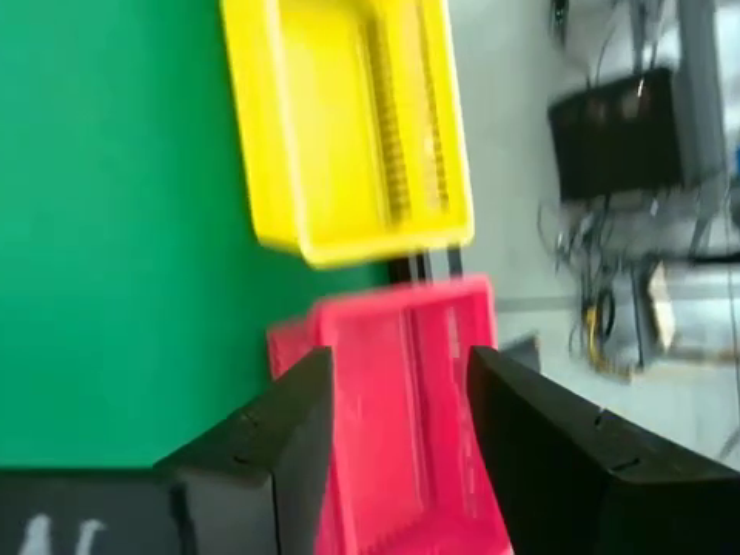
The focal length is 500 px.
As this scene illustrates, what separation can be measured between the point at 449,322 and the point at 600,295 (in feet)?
7.97

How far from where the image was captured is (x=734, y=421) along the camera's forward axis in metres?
3.84

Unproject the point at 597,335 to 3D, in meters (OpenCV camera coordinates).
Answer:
(1.085, 0.276, 2.424)

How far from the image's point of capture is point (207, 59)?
230 mm

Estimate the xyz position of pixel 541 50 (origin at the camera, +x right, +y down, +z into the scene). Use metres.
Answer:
(0.754, -1.000, 2.219)

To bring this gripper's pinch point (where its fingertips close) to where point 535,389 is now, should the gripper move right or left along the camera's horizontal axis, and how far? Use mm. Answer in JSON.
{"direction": "right", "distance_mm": 20}

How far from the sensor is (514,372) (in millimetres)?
91

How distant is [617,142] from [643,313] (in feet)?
3.21

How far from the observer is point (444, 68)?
0.26 meters

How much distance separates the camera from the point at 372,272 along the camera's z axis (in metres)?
0.30

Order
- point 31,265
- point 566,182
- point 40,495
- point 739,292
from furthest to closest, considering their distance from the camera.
point 739,292
point 566,182
point 31,265
point 40,495

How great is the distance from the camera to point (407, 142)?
28.2cm

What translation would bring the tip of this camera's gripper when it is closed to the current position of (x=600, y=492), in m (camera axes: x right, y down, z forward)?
(0.020, 0.007, -0.049)

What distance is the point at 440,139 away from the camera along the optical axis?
0.886 ft

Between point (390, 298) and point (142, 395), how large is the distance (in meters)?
0.11

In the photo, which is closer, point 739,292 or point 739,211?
point 739,211

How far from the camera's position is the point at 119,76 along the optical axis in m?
0.20

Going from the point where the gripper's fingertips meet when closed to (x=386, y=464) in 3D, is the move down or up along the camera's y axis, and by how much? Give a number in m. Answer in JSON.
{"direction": "down", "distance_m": 0.088}

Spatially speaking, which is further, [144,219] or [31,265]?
[144,219]

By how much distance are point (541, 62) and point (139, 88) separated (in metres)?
2.34

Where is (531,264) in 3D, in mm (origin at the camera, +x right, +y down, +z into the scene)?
(657, -54, 2071)

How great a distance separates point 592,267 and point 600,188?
0.46m

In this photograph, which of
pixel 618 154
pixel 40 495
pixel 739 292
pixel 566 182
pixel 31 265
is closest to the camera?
pixel 40 495

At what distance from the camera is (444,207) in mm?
271

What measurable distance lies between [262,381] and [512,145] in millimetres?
1970

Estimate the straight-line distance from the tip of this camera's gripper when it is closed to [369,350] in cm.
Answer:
17.3
